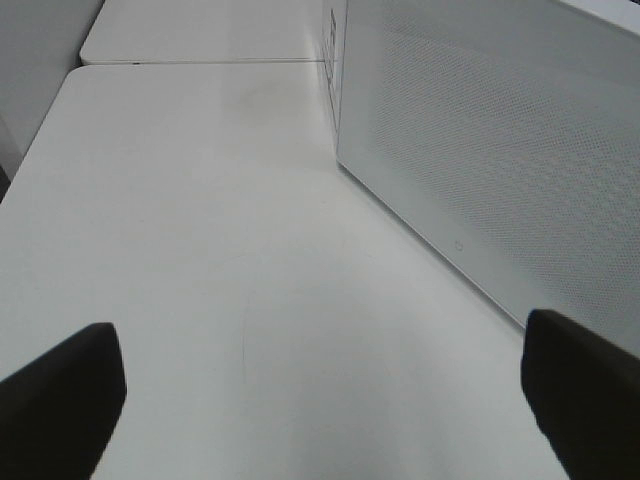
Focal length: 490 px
Measure the spot at (596, 342) to the spot at (479, 258), straight line. (Unit: m)
approximately 0.333 meters
Depth of the spot at (374, 308) from the viewer? (Unit: m)
approximately 0.434 meters
Tell me: the spot at (479, 258) or the spot at (514, 138), which is nearer the camera?
the spot at (514, 138)
depth from camera for the spot at (84, 316)
(Unit: m)
approximately 0.424 meters
